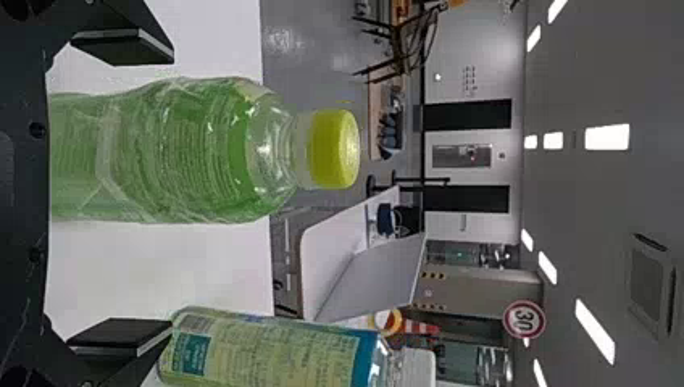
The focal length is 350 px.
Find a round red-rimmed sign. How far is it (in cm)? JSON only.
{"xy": [523, 316], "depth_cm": 412.8}
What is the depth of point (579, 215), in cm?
505.4
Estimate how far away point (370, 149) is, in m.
4.451
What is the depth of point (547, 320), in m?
6.574
